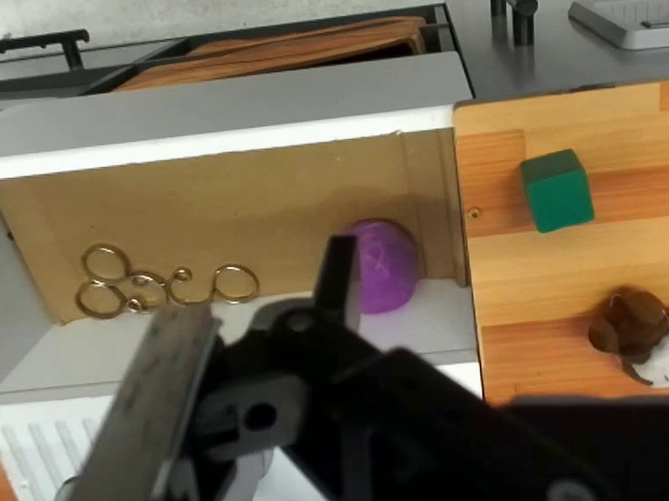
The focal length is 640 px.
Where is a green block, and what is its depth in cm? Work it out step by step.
Pixel: (555, 177)
Endpoints: (548, 154), (566, 226)
Size in pixels = sqrt((566 - 548)^2 + (226 - 154)^2) = 74 px
Actual size: about 4.0 cm
Depth = focal length * actual size / size in pixels = 640 * 4.0 / 74 = 34.6 cm
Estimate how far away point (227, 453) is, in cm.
11.1
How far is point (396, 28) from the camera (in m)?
0.66
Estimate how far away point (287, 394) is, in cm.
11.2
